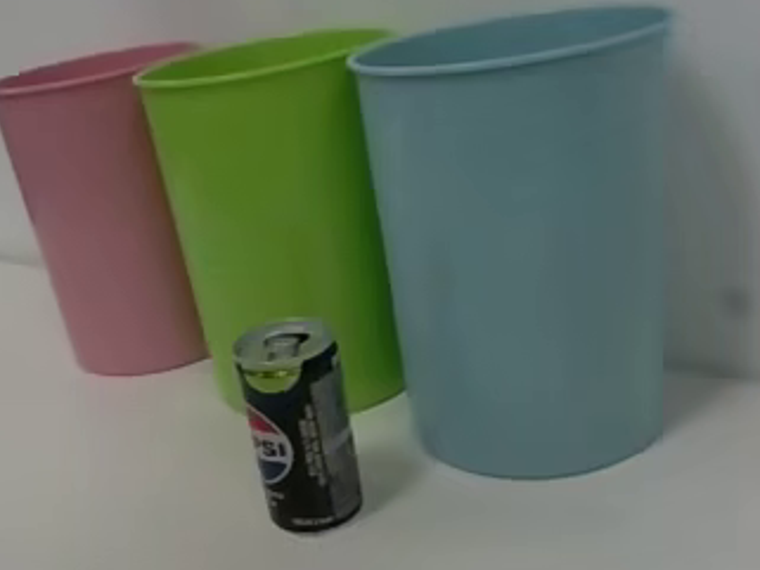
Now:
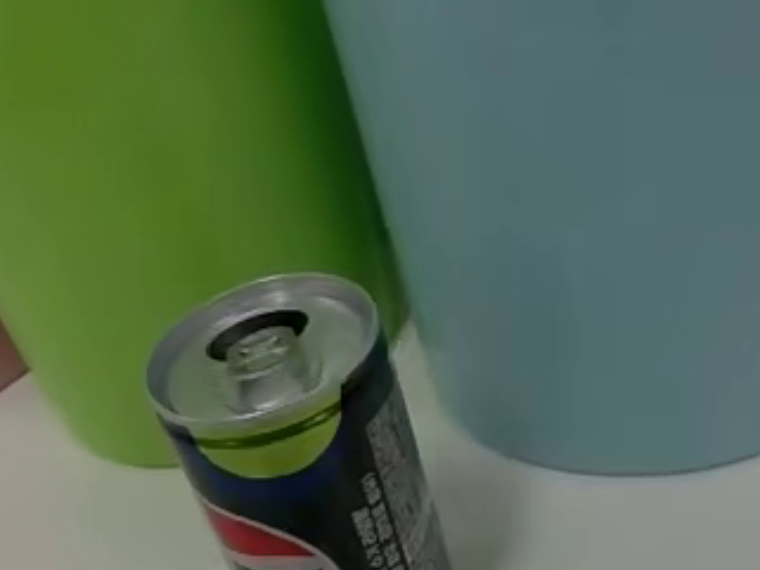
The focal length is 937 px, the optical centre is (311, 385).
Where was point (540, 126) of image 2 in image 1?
[443, 282]
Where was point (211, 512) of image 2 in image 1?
[247, 410]
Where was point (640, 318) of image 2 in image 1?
[484, 386]
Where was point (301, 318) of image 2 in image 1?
[306, 336]
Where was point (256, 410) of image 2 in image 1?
[272, 363]
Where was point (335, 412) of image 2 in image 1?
[299, 370]
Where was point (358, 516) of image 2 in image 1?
[301, 423]
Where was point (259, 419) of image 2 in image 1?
[271, 366]
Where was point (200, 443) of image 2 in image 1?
[245, 372]
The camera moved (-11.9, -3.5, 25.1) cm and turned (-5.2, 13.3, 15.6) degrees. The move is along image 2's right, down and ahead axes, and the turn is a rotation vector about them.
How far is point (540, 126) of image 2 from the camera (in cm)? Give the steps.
In image 1: (443, 282)
Lens distortion: small
Without the rotation = (443, 282) rotated by (5.2, -13.3, -15.6) degrees = (183, 193)
Parallax in x = 183 − 540 = -357 px
Pixels from centre = 183 − 311 = -128 px
Depth = (focal length × move right − pixels from centre × move ahead) ÷ parallax = (937 × (-11.9) − (-128) × 25.1) ÷ (-357) = (-11150.3 − (-3212.8)) ÷ (-357) = -7937.5 ÷ (-357) = 22.2 cm
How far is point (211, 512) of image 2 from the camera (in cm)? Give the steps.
In image 1: (247, 410)
Lens distortion: small
Without the rotation = (247, 410) rotated by (5.2, -13.3, -15.6) degrees = (21, 372)
Parallax in x = 21 − 211 = -190 px
Pixels from centre = 21 − 311 = -290 px
Depth = (focal length × move right − pixels from centre × move ahead) ÷ parallax = (937 × (-11.9) − (-290) × 25.1) ÷ (-190) = (-11150.3 − (-7279)) ÷ (-190) = -3871.3 ÷ (-190) = 20.4 cm
